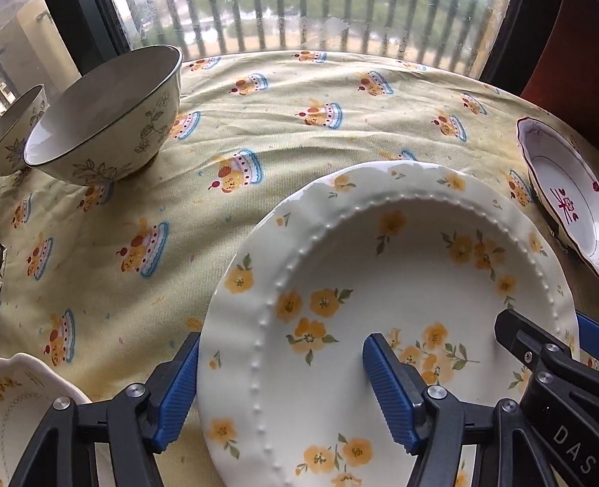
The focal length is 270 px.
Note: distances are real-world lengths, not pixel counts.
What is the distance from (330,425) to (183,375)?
2.67 inches

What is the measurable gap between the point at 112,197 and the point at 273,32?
6.253ft

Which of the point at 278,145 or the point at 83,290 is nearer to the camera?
the point at 83,290

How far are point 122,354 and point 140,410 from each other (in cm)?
7.3

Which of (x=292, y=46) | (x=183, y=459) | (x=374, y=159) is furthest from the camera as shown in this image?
(x=292, y=46)

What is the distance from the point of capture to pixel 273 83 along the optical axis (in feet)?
0.737

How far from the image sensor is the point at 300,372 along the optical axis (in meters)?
0.108

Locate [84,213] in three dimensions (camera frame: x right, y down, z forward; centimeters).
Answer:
(-16.3, -2.7, 16.1)

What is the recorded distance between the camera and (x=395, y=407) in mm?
75

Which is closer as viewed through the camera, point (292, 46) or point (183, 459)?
point (183, 459)

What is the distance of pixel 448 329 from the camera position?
124 mm

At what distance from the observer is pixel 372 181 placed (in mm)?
126

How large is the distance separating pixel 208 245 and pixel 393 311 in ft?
0.347

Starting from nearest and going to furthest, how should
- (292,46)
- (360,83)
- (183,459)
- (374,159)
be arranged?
(183,459) → (374,159) → (360,83) → (292,46)

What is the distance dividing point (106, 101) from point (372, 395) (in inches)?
10.68

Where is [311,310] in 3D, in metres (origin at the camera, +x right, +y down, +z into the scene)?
(0.006, 0.029, 0.118)

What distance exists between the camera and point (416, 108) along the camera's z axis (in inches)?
8.38

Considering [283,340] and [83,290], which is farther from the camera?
[83,290]

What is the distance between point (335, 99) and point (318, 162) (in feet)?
0.269

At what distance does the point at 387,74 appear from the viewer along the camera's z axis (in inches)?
9.16

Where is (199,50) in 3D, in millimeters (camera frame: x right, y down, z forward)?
(-688, -1420, 1519)

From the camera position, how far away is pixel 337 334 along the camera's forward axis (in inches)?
4.75

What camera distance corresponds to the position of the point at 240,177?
6.75 inches
